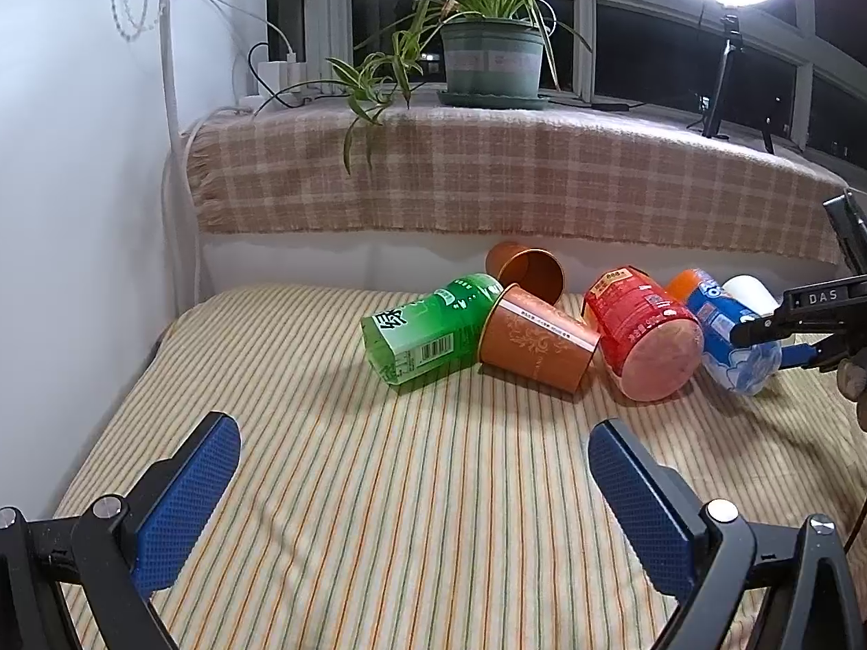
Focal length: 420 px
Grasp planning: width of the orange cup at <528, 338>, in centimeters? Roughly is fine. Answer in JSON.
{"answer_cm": 6}

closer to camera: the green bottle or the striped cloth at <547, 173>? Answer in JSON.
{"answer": "green bottle"}

